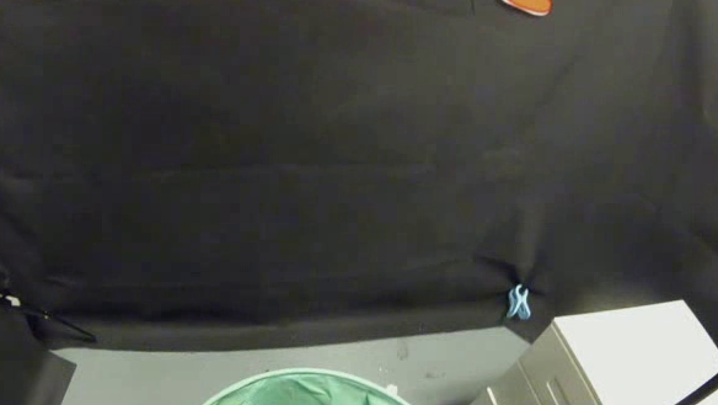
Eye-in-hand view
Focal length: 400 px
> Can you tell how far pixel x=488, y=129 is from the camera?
approx. 70.8 centimeters
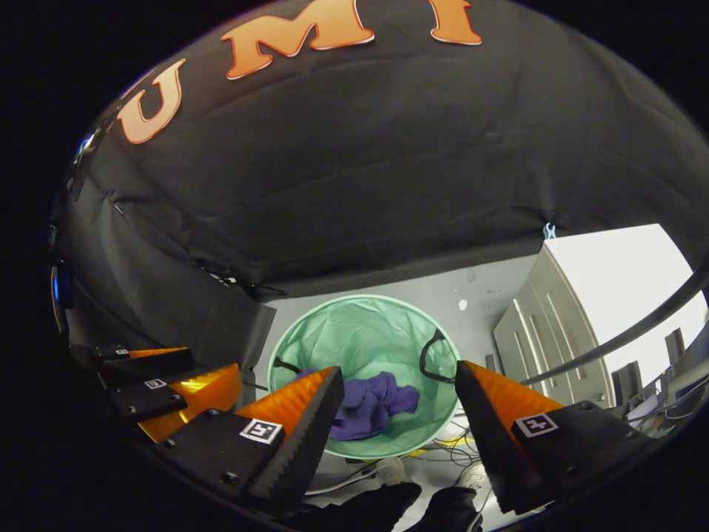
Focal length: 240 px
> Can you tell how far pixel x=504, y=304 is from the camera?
approx. 85.6 centimeters
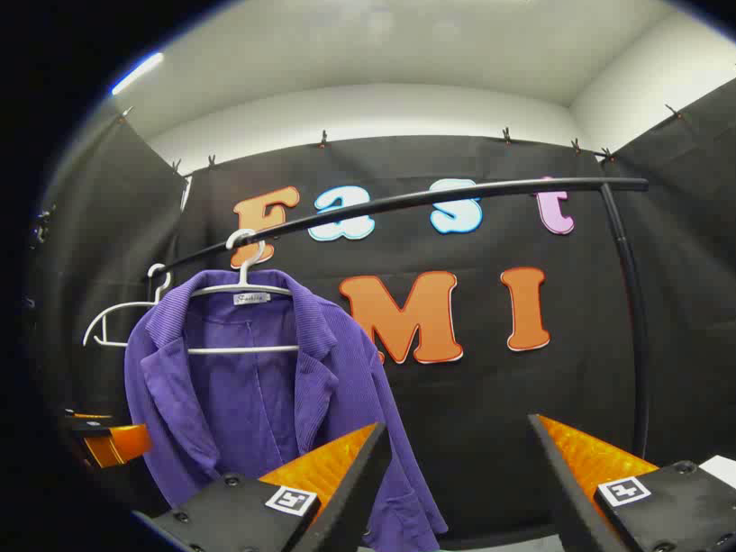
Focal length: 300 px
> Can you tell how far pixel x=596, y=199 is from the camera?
approx. 99.6 centimeters
